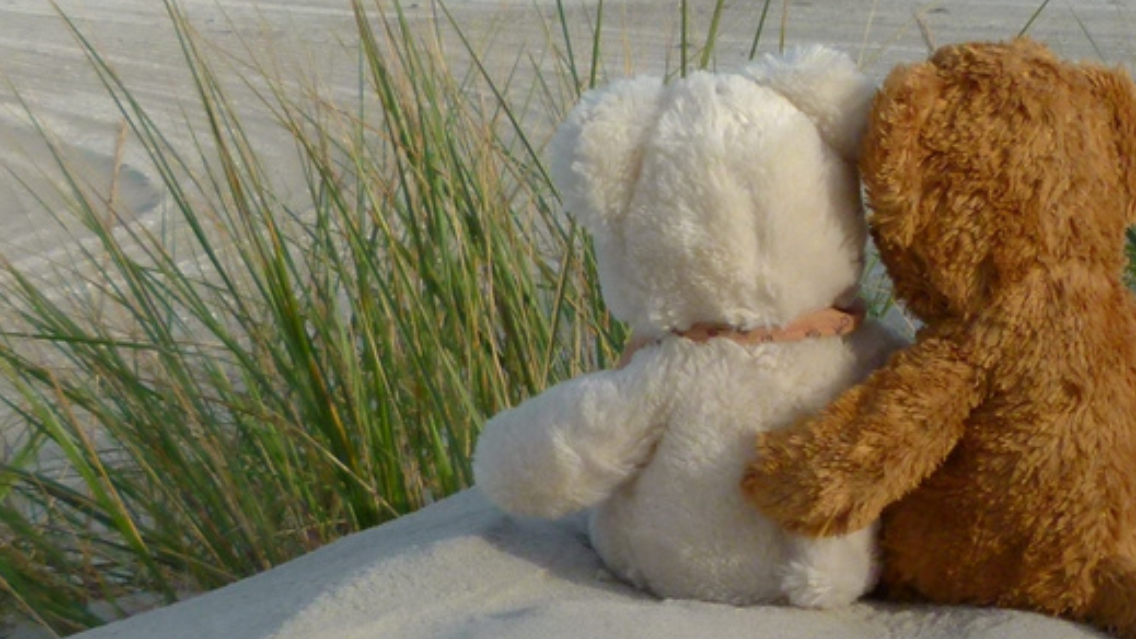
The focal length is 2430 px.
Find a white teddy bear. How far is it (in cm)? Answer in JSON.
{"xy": [705, 324], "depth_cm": 93.6}
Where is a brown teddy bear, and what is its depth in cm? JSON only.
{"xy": [1005, 351], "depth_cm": 91.2}
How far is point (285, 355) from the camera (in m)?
1.252
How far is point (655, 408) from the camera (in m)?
0.927
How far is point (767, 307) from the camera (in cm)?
92.5
